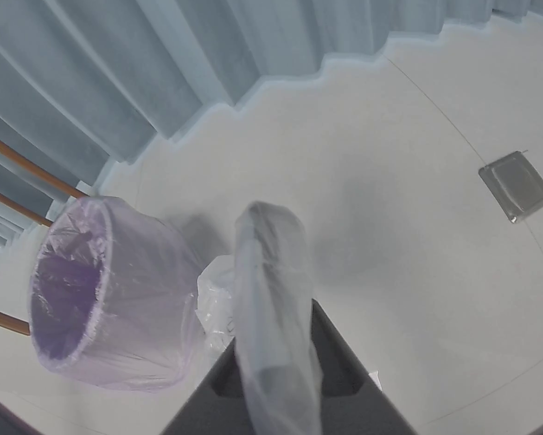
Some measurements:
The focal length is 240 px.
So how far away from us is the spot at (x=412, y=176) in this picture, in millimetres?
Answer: Roughly 379 millimetres.
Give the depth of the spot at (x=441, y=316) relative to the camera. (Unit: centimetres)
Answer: Roughly 29.0 centimetres.
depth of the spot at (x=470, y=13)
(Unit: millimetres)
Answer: Roughly 412 millimetres.
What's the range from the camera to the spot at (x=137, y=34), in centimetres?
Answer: Roughly 42.1 centimetres.
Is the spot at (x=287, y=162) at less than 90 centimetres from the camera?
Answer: Yes.
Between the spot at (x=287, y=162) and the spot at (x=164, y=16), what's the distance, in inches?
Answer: Roughly 17.4 inches.
